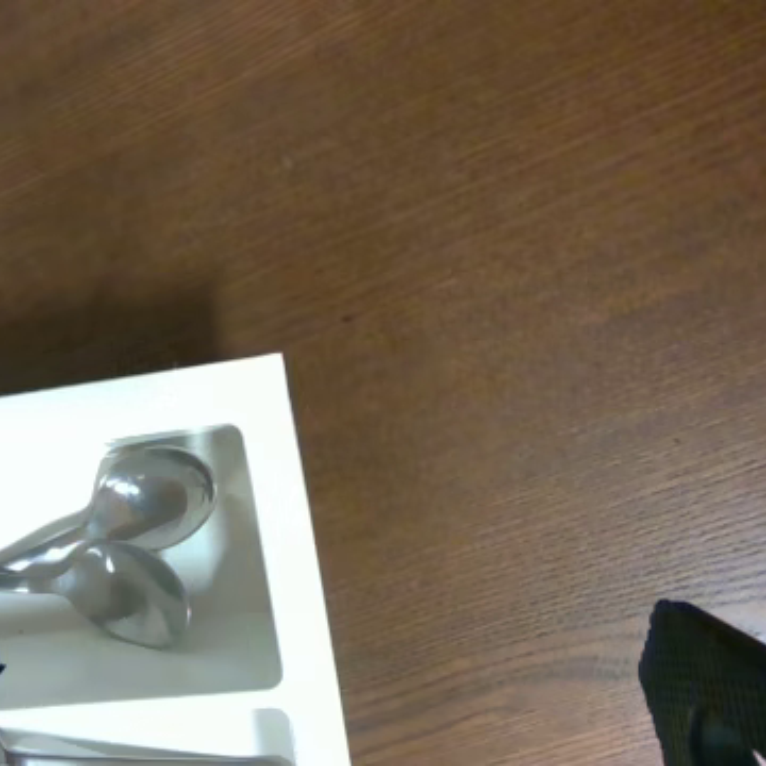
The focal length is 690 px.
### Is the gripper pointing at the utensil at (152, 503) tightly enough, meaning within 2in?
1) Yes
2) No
2

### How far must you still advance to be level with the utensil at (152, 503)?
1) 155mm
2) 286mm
1

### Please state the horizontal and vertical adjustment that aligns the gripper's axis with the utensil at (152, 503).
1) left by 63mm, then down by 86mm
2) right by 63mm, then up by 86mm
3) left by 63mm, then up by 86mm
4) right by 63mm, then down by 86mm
1

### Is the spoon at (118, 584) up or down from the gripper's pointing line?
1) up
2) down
2

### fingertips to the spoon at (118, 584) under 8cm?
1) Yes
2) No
2

